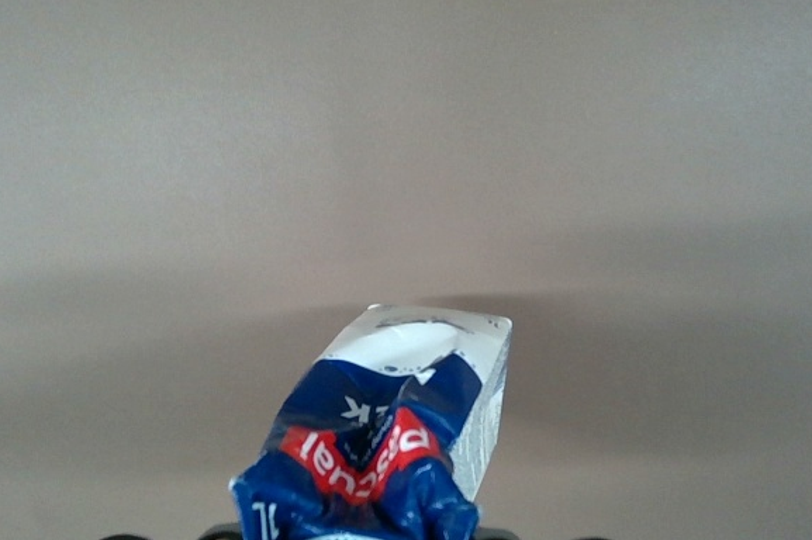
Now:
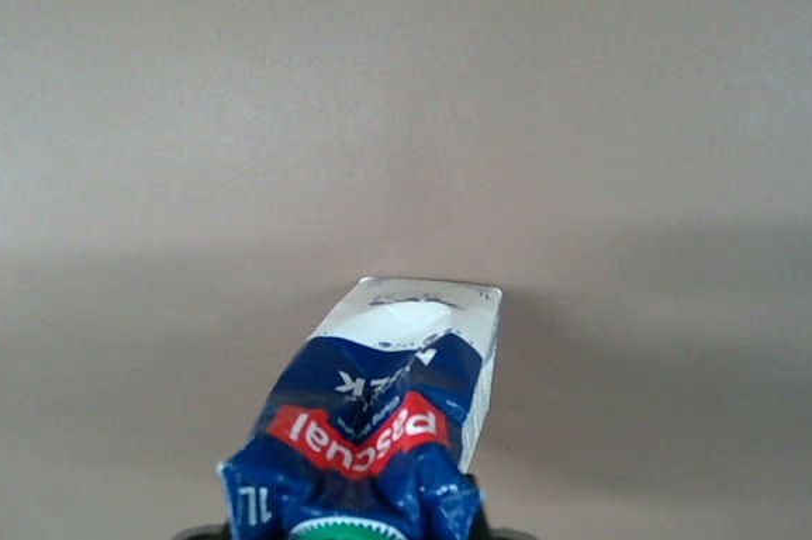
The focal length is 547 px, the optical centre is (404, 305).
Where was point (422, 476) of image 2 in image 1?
moved
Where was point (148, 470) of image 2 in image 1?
[135, 474]
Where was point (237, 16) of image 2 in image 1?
[207, 82]
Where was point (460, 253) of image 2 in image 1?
[401, 269]
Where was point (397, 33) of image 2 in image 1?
[341, 96]
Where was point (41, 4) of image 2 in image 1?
[30, 72]
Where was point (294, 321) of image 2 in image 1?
[265, 332]
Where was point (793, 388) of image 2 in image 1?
[659, 360]
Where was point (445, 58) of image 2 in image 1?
[380, 116]
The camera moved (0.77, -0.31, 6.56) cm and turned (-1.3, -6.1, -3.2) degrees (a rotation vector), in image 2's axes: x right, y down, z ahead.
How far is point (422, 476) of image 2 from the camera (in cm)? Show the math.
In image 1: it moved, so can't triangulate
Depth: about 12.7 cm
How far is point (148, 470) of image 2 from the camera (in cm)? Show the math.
In image 1: (135, 474)
Lens distortion: small
With the camera's turn undone = (135, 474) rotated by (1.3, 6.1, 3.2) degrees = (197, 440)
Parallax in x = 197 - 148 = 49 px
Pixels from centre = 197 - 404 = -207 px
Depth = (focal length * move right - pixels from centre * move ahead) / parallax = (547 * 0.77 - (-207) * 6.56) / 49 = (421.19 - (-1357.92)) / 49 = 1779.11 / 49 = 36.3 cm
